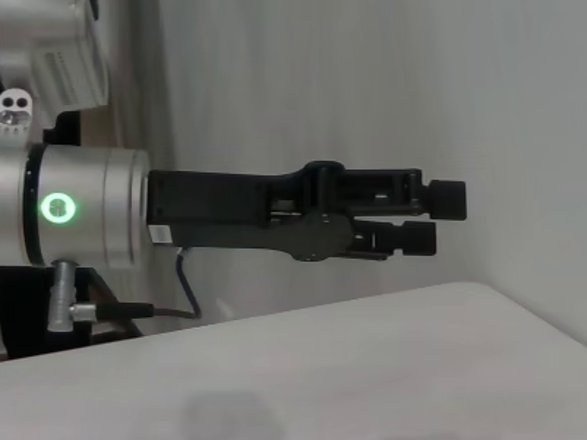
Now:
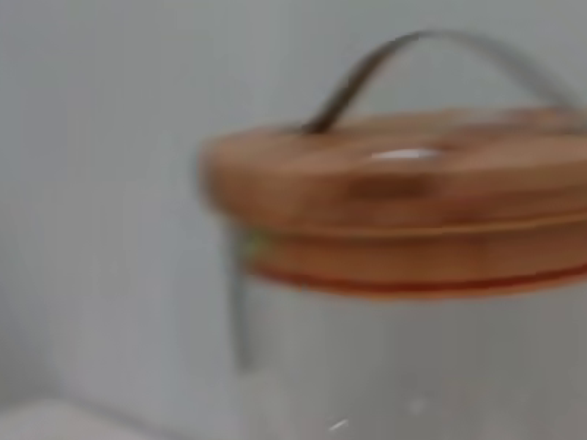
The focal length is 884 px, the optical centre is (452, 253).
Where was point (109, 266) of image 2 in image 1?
[566, 166]
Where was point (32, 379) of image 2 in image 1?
[447, 265]
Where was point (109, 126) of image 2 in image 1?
out of view
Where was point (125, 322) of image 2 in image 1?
[570, 229]
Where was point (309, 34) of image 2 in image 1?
out of view
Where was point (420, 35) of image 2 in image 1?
out of view
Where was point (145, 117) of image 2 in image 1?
out of view
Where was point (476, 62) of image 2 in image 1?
out of view
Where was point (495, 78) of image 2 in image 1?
out of view
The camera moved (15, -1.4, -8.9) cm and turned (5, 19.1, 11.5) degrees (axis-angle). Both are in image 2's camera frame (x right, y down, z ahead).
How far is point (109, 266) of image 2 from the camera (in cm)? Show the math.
In image 1: (566, 166)
Lens distortion: small
With the camera's turn undone = (566, 166) rotated by (-5, -19.1, -11.5) degrees = (258, 252)
Disparity in x = 258 - 109 = 149 px
Pixels from centre = 258 - 452 = -194 px
Depth = (focal length × move right - pixels from centre × move ahead) / disparity = (884 × 15 - (-194) × (-8.9)) / 149 = (13260 - 1726.6) / 149 = 11533.4 / 149 = 77.4 cm
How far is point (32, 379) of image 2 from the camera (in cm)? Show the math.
In image 1: (447, 265)
Lens distortion: too large to triangulate
Estimated depth ≈ 92.7 cm
